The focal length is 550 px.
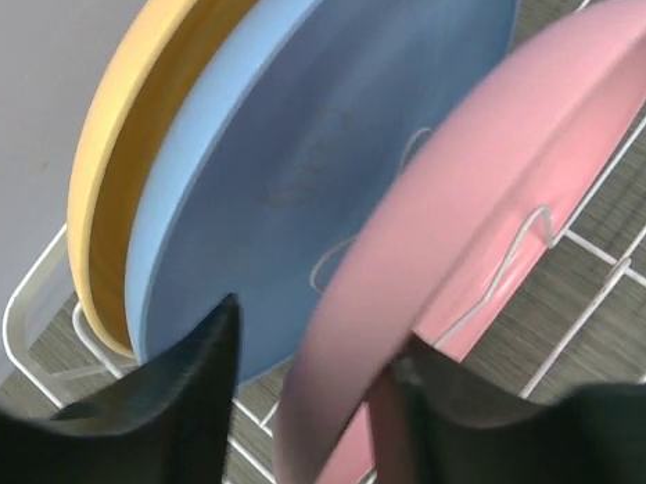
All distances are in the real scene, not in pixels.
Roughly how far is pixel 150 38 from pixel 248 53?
0.023m

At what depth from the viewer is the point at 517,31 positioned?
12.15 inches

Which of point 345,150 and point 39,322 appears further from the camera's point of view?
point 39,322

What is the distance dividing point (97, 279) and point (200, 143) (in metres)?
0.058

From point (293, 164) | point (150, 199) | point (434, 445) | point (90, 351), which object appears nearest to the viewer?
point (434, 445)

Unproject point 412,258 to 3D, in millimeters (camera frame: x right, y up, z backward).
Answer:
(17, -3, -105)

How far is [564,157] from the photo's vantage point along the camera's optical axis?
211 mm

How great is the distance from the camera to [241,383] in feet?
0.756

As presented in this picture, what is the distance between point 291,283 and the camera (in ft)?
0.783

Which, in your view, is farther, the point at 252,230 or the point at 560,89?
the point at 252,230

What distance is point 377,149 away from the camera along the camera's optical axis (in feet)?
0.759

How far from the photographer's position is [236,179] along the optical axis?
17.9 cm

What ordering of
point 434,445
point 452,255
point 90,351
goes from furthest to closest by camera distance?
point 90,351, point 452,255, point 434,445

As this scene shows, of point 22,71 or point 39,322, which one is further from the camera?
point 39,322

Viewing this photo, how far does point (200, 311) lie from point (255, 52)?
106 millimetres

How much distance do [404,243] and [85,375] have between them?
28.4 cm

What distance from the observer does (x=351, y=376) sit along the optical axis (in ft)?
0.362

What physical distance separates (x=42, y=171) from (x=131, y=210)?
0.626ft

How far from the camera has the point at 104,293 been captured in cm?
15.6

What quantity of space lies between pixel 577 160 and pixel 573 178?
11mm

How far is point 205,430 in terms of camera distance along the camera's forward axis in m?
0.093

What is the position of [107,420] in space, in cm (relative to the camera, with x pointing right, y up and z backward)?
(-2.7, -2.3, -6.8)

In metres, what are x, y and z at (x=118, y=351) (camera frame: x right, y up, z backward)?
(-0.068, -0.036, -0.179)
